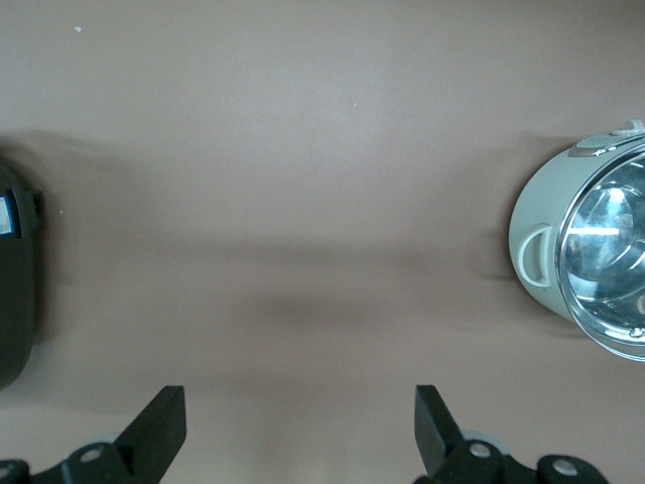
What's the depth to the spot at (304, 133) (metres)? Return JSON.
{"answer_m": 0.533}
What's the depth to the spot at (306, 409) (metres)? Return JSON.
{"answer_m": 0.613}
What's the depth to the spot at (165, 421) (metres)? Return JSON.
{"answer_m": 0.135}
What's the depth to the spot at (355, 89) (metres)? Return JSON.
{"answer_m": 0.523}
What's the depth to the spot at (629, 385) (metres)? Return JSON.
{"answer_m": 0.610}
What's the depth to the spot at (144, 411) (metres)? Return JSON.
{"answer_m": 0.134}
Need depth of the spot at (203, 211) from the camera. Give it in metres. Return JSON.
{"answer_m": 0.552}
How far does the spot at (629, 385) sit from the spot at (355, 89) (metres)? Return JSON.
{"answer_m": 0.620}
